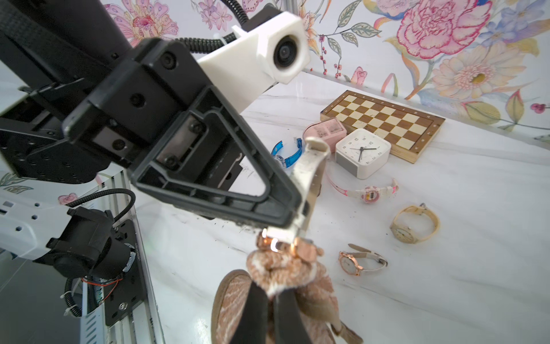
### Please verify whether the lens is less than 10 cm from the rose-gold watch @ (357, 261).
No

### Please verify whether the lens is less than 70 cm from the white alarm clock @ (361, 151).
Yes

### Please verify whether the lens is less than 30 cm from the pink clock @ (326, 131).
No

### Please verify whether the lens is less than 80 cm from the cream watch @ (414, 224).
Yes

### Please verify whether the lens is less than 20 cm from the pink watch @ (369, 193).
No

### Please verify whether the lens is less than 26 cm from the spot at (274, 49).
Yes

